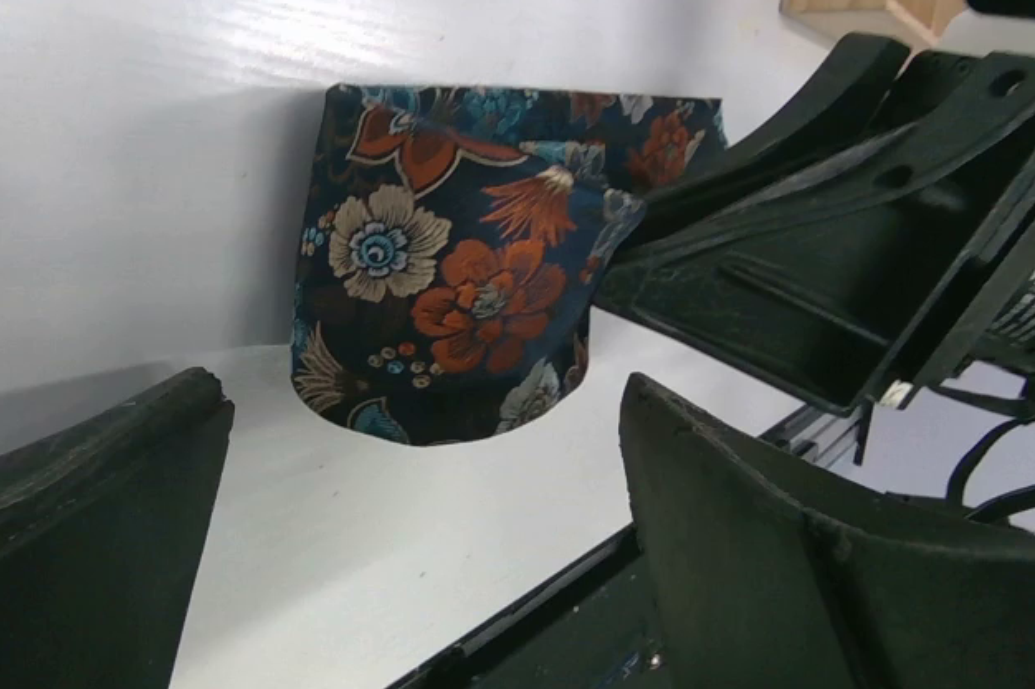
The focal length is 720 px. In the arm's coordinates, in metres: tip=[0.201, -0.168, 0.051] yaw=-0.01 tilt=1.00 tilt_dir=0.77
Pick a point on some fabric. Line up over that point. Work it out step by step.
Fabric: at (478, 182)
Where the gripper would land: (420, 381)
Gap right in the picture ~ 0.004 m
Gap up in the picture ~ 0.042 m
Picture right, in the arm's axes = (cos(yaw), sin(yaw)) = (cos(-0.01), sin(-0.01)) = (1.000, -0.010)
Picture up, in the arm's axes = (-sin(yaw), cos(yaw)) = (0.010, 1.000)
Move = gap right * picture right + gap up * picture up = 0.004 * (1.000, -0.010) + 0.042 * (0.010, 1.000) = (0.004, 0.042) m
New position = tip + move = (0.201, -0.168) + (0.004, 0.042) = (0.205, -0.126) m
Length of the move = sqrt(0.004**2 + 0.042**2) = 0.042 m
Lined up before the move (within 0.02 m)? 0.042 >= 0.02, so no
